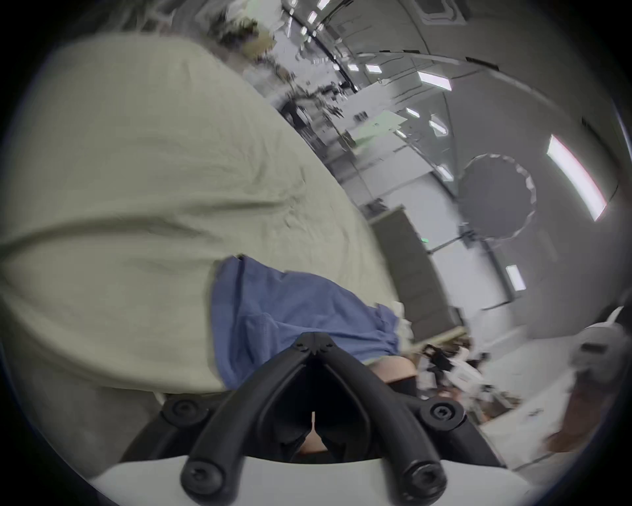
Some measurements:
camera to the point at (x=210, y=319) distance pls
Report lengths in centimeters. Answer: approximately 14.2 centimetres
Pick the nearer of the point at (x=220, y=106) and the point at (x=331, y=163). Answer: the point at (x=220, y=106)
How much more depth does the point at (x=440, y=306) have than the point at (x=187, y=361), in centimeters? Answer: approximately 94.4 centimetres
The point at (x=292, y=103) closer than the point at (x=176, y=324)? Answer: no
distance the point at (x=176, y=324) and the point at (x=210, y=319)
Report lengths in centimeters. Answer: approximately 3.3 centimetres
